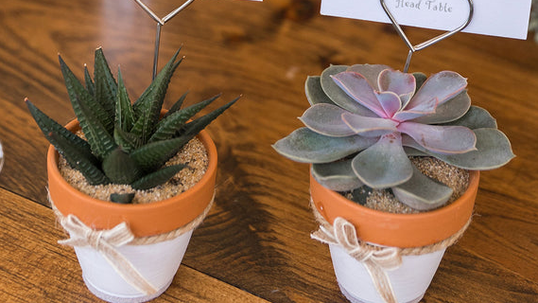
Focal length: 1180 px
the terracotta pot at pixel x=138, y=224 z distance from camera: 46.6 centimetres.
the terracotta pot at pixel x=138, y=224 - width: 7.8 centimetres.
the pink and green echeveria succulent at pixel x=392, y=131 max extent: 9.5 centimetres.
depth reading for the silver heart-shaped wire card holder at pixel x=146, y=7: 51.4 centimetres.
